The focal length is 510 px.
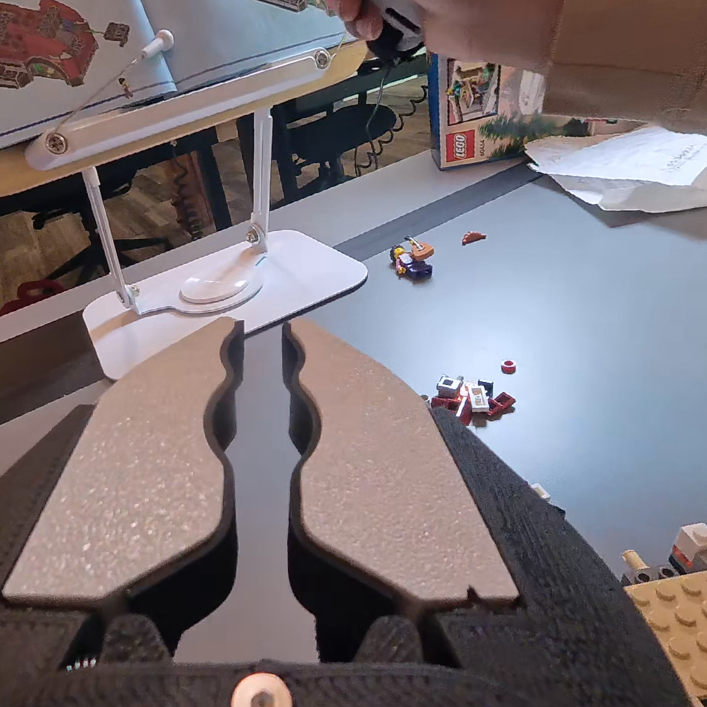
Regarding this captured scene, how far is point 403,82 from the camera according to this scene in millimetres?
4195

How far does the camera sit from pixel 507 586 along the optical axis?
7.0 centimetres

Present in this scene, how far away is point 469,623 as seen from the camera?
64mm

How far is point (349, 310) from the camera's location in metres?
0.386

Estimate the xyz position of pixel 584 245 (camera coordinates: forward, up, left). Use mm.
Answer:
(423, 81, -165)

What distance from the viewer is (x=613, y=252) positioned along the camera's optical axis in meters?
0.409

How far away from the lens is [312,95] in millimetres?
1852

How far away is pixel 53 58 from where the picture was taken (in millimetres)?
250

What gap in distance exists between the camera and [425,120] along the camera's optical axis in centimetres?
353.4

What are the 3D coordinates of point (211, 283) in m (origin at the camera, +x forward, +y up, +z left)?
(0.423, 0.060, 0.127)

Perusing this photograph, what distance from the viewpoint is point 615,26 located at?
8.77 inches

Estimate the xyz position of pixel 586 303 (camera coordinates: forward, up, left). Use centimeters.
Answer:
(35.8, 3.1, -14.1)
